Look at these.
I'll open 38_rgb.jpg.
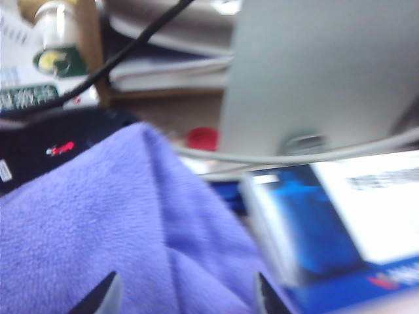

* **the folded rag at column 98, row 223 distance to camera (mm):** 146
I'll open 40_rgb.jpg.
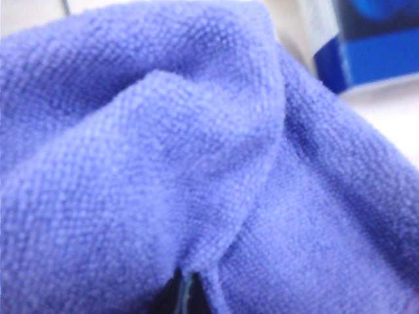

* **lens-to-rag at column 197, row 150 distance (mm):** 87
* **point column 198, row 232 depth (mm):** 95
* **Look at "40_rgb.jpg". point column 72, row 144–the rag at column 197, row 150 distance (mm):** 33
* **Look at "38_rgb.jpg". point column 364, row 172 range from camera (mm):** 229
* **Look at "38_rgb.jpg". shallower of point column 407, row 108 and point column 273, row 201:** point column 273, row 201
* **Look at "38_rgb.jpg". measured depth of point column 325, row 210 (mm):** 200
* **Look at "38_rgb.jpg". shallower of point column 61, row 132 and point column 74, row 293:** point column 74, row 293
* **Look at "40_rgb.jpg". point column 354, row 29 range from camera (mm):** 100
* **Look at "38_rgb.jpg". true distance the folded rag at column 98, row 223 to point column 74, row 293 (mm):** 32
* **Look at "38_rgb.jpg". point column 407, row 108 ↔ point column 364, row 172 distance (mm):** 99
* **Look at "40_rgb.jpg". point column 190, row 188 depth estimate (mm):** 92
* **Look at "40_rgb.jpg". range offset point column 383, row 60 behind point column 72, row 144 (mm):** 29
